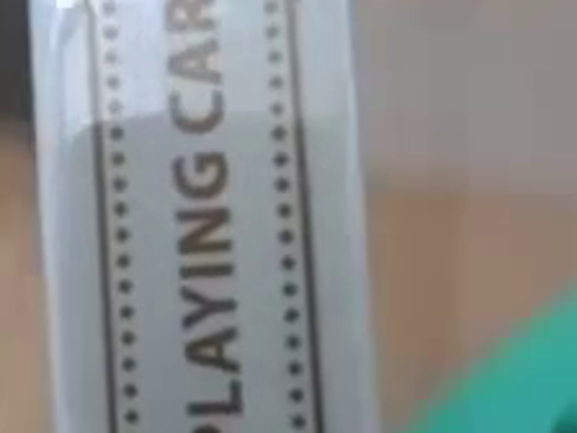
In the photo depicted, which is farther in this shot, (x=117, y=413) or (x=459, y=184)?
(x=459, y=184)

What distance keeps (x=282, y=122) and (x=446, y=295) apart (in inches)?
9.09

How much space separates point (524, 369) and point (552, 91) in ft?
0.55

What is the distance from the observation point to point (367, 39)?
33.6cm

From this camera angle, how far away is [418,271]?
11.16 inches

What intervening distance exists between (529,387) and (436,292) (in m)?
0.10

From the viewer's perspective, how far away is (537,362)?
184mm

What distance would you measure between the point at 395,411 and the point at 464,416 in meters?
0.08

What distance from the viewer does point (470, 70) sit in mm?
330

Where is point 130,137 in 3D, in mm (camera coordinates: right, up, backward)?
(-10, 5, -54)

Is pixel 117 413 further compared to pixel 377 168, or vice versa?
pixel 377 168

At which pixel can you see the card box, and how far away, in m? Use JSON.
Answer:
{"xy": [199, 261], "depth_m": 0.053}

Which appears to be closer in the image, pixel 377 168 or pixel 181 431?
pixel 181 431

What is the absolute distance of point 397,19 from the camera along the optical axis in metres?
0.34

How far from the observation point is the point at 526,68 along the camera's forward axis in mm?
332

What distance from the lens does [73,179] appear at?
0.05 metres

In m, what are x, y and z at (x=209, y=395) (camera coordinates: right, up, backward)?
(-0.005, -0.011, -0.052)

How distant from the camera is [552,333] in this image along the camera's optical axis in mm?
188
